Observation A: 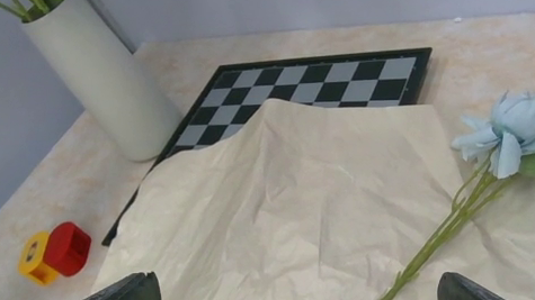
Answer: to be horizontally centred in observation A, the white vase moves right.
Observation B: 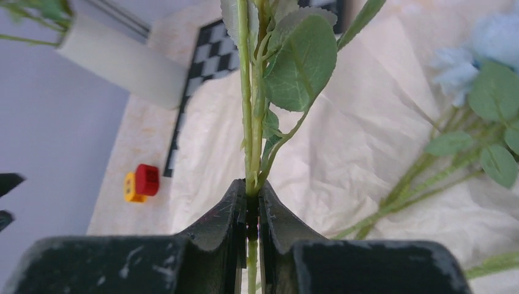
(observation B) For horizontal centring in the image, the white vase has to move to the right.
